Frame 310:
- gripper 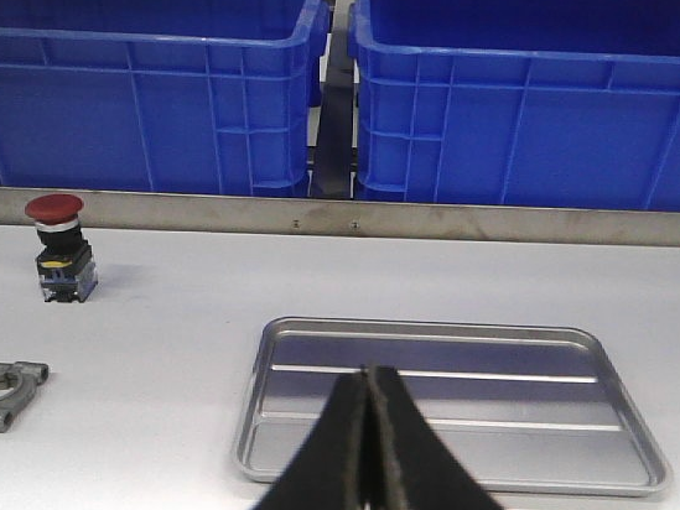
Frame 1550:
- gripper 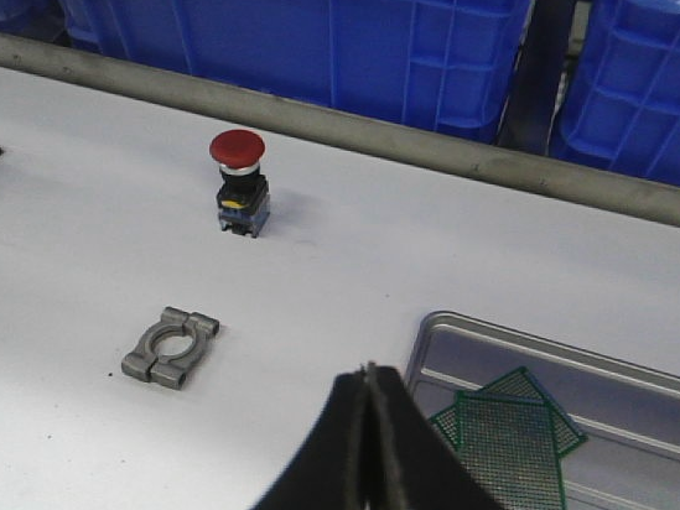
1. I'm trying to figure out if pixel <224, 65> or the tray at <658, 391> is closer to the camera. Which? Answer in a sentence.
In the comparison between pixel <224, 65> and the tray at <658, 391>, the closer to the camera is the tray at <658, 391>.
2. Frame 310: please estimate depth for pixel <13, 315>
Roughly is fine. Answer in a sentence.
The camera sees pixel <13, 315> at a depth of 18in.
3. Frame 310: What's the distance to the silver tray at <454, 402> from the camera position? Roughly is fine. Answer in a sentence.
The camera is separated from the silver tray at <454, 402> by 15in.
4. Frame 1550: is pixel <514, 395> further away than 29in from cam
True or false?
false
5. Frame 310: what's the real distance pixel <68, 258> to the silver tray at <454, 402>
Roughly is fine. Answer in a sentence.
distance from pixel <68, 258> to the silver tray at <454, 402> is roughly 12in
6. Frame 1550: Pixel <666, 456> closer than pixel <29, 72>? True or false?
true
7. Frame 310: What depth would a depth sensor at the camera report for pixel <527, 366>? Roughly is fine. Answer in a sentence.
The camera is separated from pixel <527, 366> by 16in.
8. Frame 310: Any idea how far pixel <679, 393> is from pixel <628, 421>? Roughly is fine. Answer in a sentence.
As the crow flies, pixel <679, 393> to pixel <628, 421> is 2in.
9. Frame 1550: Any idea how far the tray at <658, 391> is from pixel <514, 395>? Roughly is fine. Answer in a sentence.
The straight-line distance between the tray at <658, 391> and pixel <514, 395> is 4in.
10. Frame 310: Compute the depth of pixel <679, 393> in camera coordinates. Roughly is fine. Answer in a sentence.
Pixel <679, 393> appears at a camera distance of 16in.
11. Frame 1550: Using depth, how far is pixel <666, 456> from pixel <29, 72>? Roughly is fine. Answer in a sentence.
The estimated distance from pixel <29, 72> to pixel <666, 456> is 25in.
